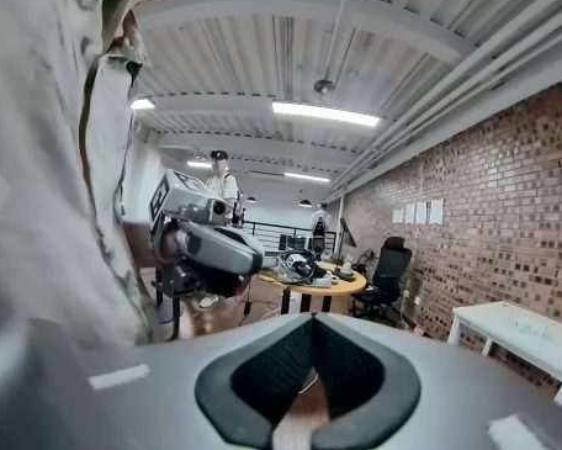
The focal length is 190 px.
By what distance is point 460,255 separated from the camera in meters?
1.261

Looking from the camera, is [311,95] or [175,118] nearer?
[311,95]

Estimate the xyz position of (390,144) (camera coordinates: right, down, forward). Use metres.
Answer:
(1.638, -1.252, 2.412)

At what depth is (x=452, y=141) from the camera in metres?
1.421

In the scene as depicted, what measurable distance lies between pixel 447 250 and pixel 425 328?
0.934 metres

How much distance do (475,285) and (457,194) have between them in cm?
93.0

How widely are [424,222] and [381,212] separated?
51.22 inches

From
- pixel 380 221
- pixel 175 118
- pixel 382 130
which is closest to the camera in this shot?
pixel 382 130

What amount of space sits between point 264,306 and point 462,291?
7.324ft

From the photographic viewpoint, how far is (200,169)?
5.341m

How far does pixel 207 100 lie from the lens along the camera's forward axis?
2655mm

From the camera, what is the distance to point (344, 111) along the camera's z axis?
1653 millimetres

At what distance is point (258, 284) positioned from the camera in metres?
3.105

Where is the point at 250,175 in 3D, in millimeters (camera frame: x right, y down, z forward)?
(-848, -1350, 5086)

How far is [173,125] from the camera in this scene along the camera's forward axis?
3903mm

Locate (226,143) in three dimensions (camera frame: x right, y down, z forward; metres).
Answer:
(-1.340, -1.912, 4.239)

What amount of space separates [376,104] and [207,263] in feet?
9.644

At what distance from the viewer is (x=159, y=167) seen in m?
4.721

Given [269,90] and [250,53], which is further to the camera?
[269,90]

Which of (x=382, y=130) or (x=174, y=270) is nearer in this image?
(x=174, y=270)

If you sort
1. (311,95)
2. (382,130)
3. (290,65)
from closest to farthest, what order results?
(290,65) < (311,95) < (382,130)

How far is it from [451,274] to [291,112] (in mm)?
2404

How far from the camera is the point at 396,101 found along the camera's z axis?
192.1cm
